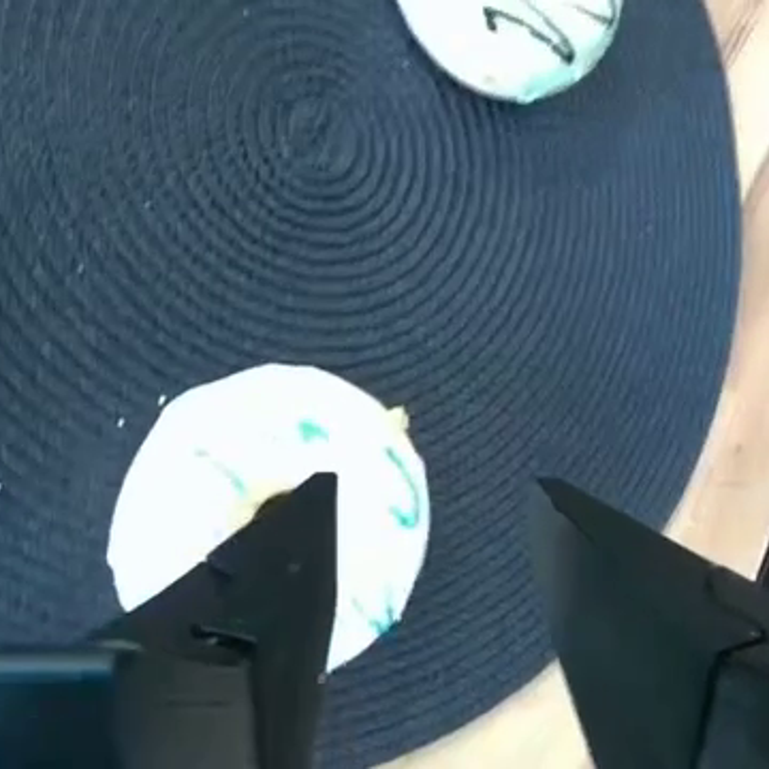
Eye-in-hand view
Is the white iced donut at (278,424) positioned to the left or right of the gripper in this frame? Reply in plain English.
I'd say left.

